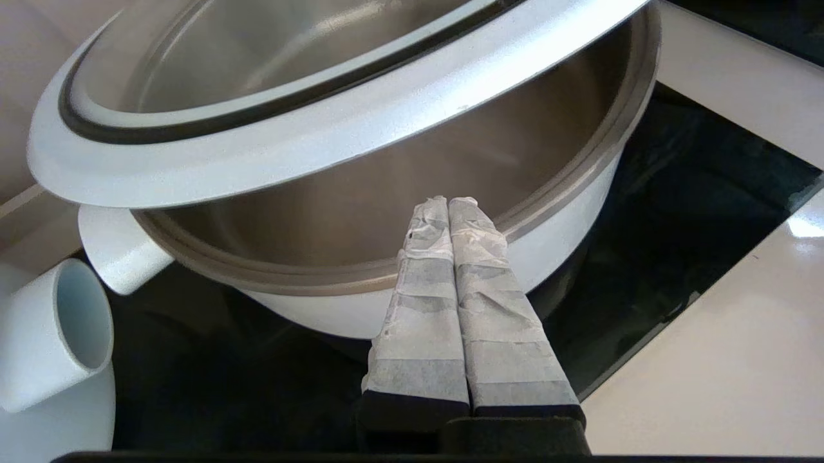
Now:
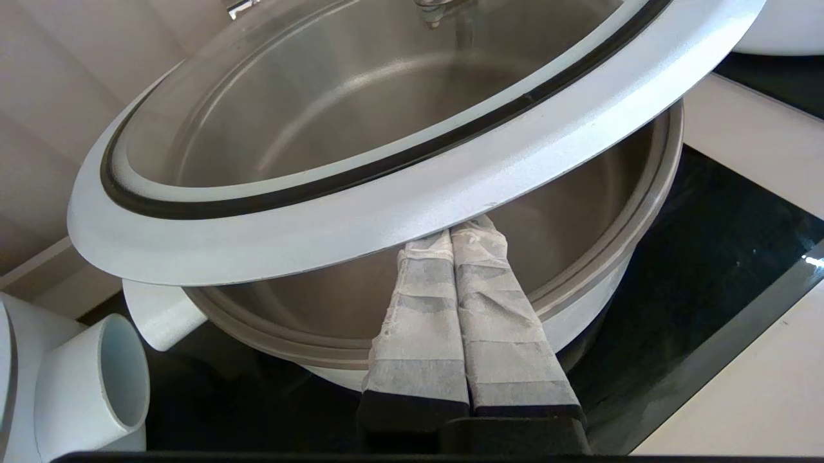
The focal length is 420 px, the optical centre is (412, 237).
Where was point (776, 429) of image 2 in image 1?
[743, 356]
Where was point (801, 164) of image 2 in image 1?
[780, 101]
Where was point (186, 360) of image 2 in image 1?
[155, 311]
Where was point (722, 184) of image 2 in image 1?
[701, 123]
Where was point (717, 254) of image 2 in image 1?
[694, 192]
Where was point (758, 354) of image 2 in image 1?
[730, 286]
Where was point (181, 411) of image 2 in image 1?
[151, 361]
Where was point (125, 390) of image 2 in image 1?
[85, 333]
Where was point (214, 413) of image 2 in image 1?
[185, 361]
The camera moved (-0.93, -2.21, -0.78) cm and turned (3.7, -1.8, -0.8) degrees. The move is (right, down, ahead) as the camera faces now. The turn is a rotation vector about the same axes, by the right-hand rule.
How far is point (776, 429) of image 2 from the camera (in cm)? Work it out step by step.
Match in image 1: (743, 356)
Lens distortion: small
Corrected for the turn = (743, 356) rotated by (-3.7, 1.8, 0.8) degrees = (770, 394)
Disparity in y = 394 − 429 = -35 px
Pixels from centre = 394 − 237 = 157 px
Depth = (focal length × move down − pixels from centre × move ahead) ÷ disparity = (420 × (-2.21) − 157 × (-0.78)) ÷ (-35) = (-928.2 − (-122.46)) ÷ (-35) = -805.74 ÷ (-35) = 23.0 cm
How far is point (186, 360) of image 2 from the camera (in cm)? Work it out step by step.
Match in image 1: (155, 311)
Lens distortion: small
Corrected for the turn = (155, 311) rotated by (-3.7, 1.8, 0.8) degrees = (168, 334)
Disparity in y = 334 − 360 = -26 px
Pixels from centre = 334 − 237 = 97 px
Depth = (focal length × move down − pixels from centre × move ahead) ÷ disparity = (420 × (-2.21) − 97 × (-0.78)) ÷ (-26) = (-928.2 − (-75.66)) ÷ (-26) = -852.54 ÷ (-26) = 32.8 cm
